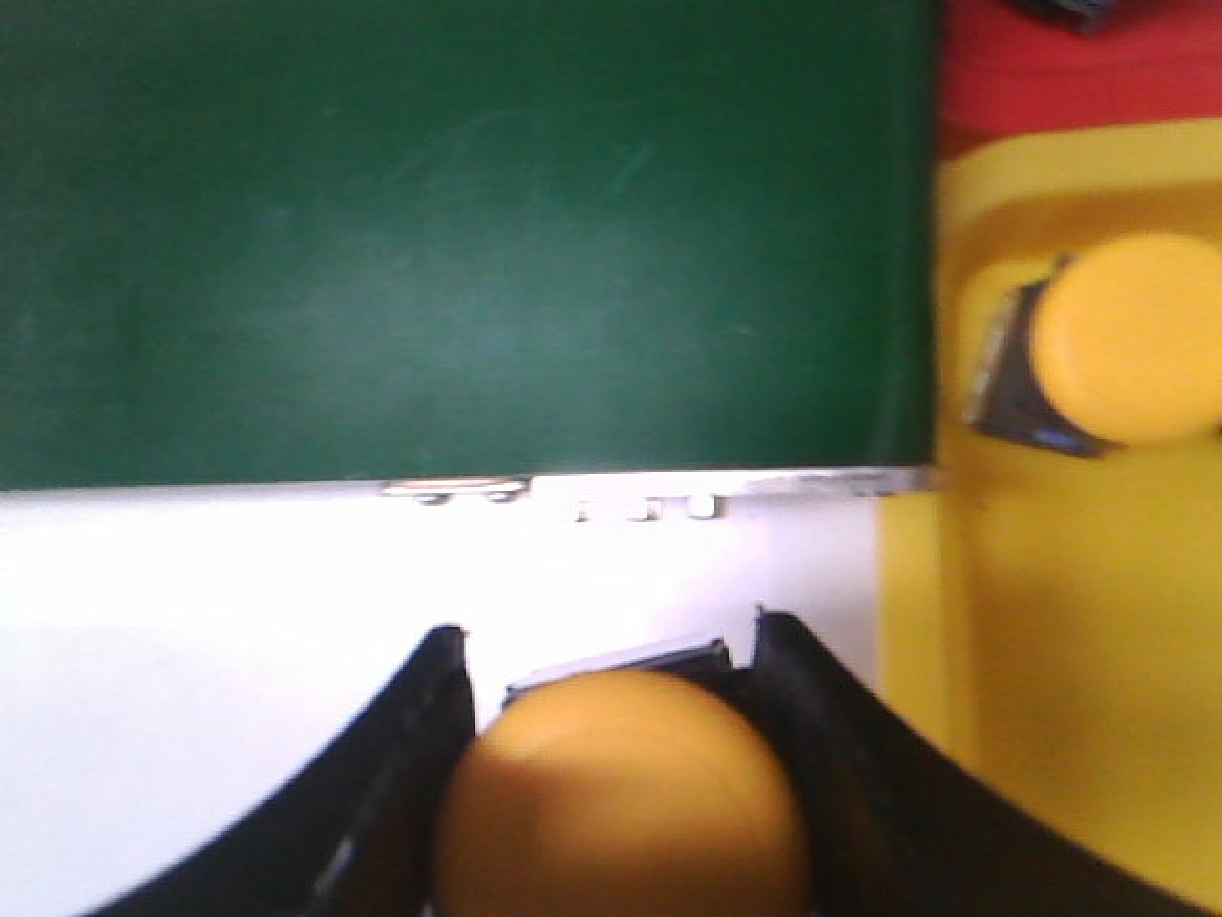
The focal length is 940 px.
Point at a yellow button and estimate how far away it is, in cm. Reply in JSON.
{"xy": [1127, 329], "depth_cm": 16.5}
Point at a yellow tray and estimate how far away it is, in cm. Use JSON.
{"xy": [1054, 583], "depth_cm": 23.7}
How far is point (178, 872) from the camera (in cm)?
6.7
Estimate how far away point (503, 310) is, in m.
0.19
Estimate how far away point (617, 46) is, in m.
0.19
